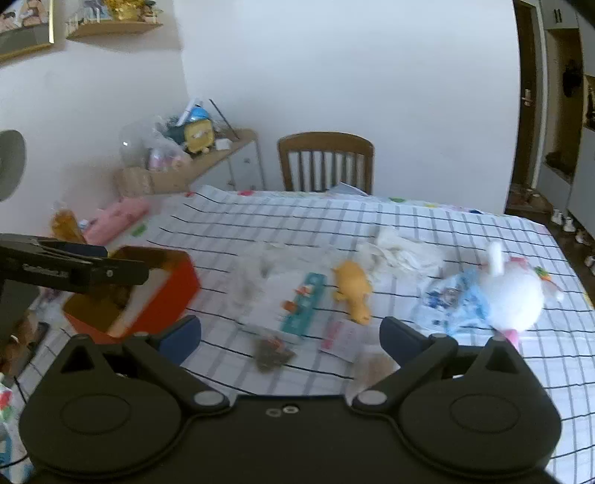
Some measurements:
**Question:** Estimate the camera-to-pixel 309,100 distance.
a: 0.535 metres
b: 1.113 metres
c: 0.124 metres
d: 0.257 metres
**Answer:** b: 1.113 metres

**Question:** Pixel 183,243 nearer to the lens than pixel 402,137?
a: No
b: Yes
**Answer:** b: Yes

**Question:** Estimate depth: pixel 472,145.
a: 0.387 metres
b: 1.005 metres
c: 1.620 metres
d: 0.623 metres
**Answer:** b: 1.005 metres

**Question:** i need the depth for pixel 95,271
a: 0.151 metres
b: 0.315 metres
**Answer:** a: 0.151 metres

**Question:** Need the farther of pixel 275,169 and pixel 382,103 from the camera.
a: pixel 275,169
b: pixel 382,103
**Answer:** a: pixel 275,169

